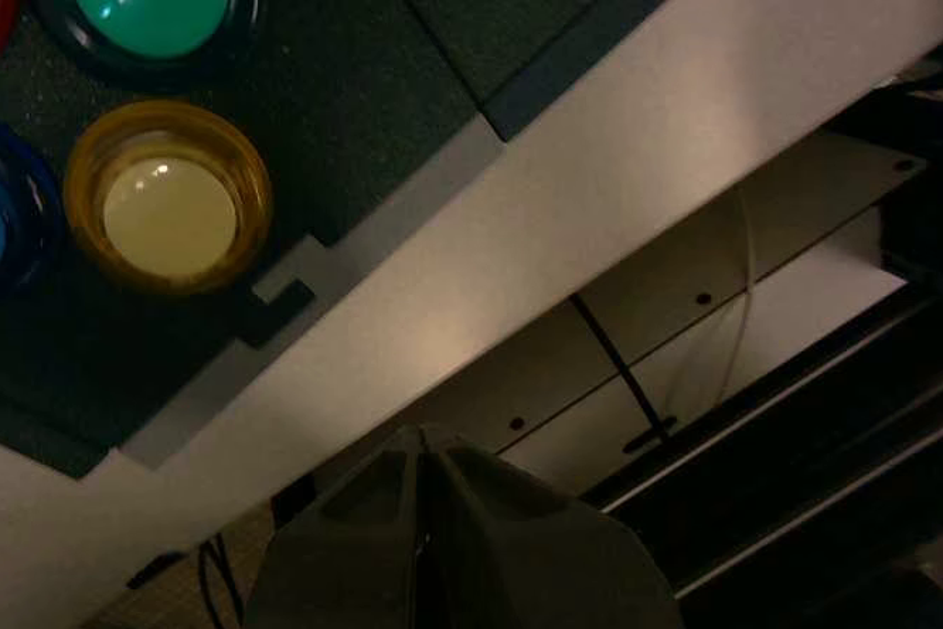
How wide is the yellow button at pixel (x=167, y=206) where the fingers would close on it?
about 1.9 centimeters
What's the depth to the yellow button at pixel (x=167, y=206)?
about 9.2 centimeters
